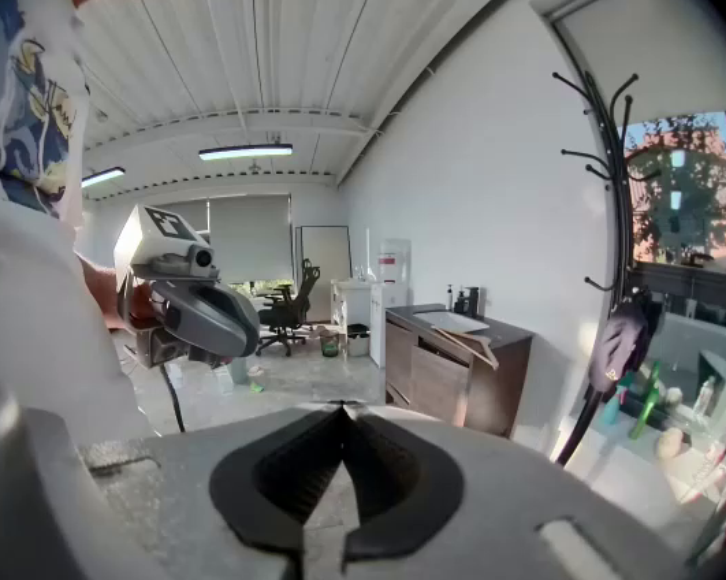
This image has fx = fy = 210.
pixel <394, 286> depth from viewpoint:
1.99 m
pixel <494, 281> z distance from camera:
1.12 m
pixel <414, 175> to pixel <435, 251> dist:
0.76 m
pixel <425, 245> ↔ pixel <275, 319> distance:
1.85 m
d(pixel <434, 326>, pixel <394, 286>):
0.99 m
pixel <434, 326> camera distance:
1.02 m
